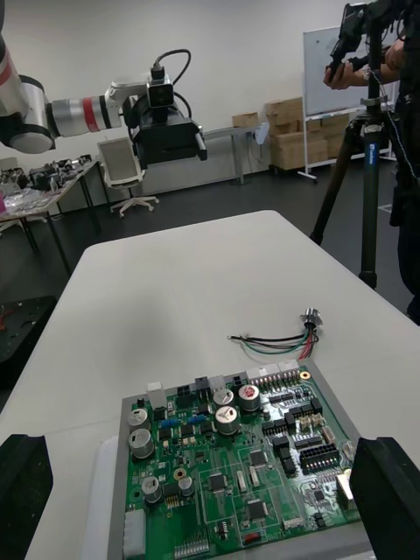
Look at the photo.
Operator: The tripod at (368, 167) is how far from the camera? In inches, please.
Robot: About 39.7 in
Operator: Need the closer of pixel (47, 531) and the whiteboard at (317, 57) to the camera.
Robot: Pixel (47, 531)
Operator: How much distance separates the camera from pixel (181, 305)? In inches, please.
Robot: About 30.5 in
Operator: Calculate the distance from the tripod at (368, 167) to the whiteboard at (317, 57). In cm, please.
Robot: About 374.7 cm
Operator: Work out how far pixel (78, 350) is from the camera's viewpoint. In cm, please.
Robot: About 68.2 cm
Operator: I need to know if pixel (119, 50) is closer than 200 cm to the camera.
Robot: No
